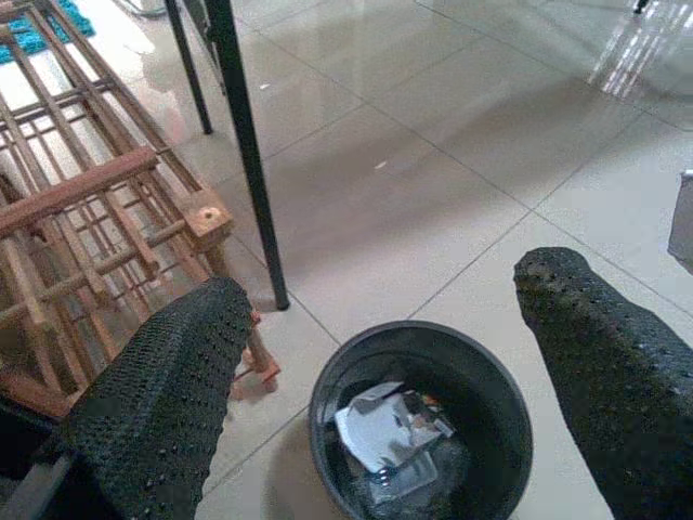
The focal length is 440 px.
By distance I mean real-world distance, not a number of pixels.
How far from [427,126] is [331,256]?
17.58 inches

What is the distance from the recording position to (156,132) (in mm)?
436

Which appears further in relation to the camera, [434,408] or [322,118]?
[322,118]

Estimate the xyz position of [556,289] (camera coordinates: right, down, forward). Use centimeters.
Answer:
(4.0, 0.6, 8.4)

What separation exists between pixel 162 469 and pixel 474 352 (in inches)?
19.73

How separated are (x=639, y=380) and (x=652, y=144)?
4.102ft

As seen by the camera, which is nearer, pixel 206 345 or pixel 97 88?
pixel 206 345

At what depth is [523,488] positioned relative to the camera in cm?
43.5

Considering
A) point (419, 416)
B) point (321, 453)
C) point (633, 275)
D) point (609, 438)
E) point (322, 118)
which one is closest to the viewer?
point (609, 438)

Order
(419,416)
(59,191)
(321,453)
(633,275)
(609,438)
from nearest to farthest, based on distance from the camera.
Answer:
(609,438) < (59,191) < (321,453) < (419,416) < (633,275)

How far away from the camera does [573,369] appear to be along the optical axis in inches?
3.04

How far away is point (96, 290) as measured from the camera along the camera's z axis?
1.055 feet

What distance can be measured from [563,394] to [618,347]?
0.02 metres

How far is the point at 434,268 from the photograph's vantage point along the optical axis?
33.69 inches

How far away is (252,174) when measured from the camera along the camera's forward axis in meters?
0.54

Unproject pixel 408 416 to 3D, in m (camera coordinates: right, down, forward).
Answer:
(0.086, 0.216, 0.608)

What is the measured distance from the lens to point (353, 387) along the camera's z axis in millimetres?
604

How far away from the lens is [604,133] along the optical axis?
106.9 cm

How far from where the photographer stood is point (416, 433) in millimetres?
590

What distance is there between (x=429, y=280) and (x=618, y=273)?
380 millimetres

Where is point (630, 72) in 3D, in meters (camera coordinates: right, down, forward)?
(0.794, -0.526, 1.208)

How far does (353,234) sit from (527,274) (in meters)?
0.81

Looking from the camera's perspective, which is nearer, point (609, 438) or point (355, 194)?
point (609, 438)
